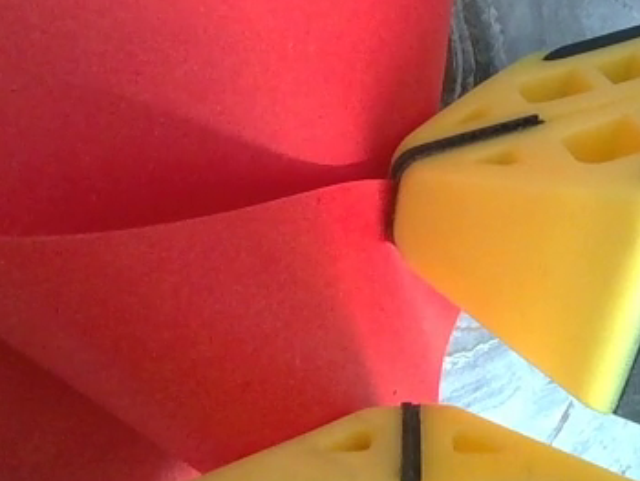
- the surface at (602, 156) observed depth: 10 cm.
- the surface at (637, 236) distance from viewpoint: 8 cm.
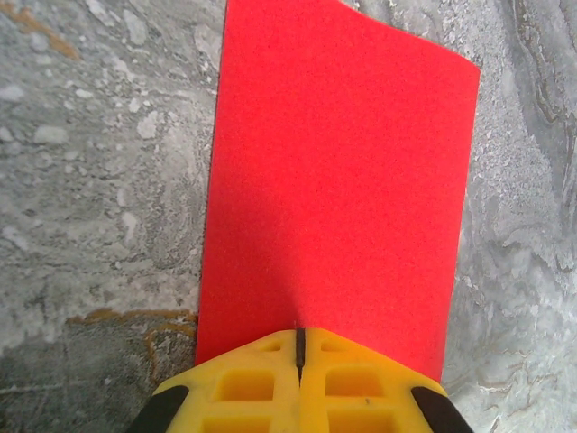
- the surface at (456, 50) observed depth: 13 cm.
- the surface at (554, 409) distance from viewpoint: 25 cm.
